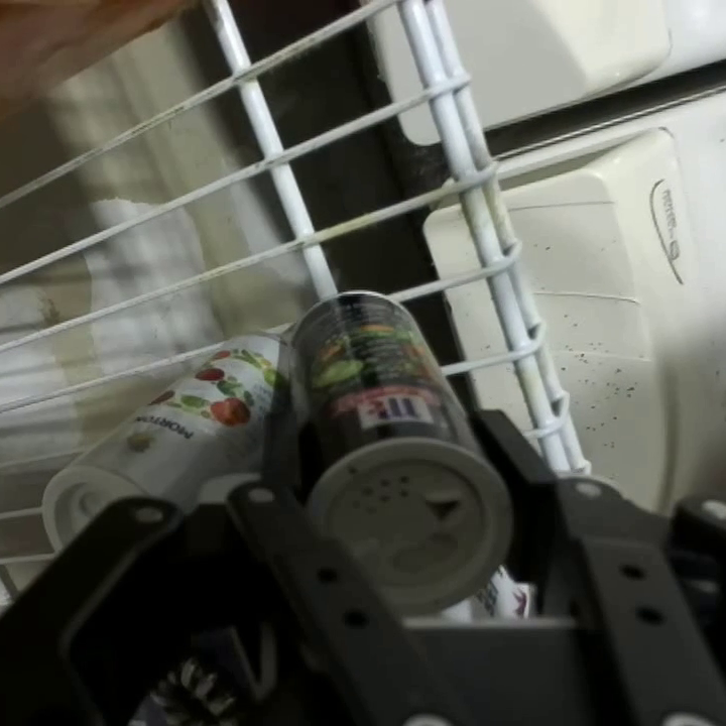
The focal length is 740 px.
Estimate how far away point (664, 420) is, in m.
0.43
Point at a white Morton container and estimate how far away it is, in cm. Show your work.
Pixel: (183, 429)
Edges: (50, 543), (277, 382)
Span in pixels = sqrt((277 - 50)^2 + (543 - 382)^2) = 278 px
Real span ≈ 7.5 cm
Depth = focal length * real span / span in pixels = 740 * 7.5 / 278 = 20.0 cm
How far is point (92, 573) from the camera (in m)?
0.10
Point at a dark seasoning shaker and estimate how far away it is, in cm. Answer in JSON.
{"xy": [374, 377], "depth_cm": 16.4}
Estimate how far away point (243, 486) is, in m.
0.13
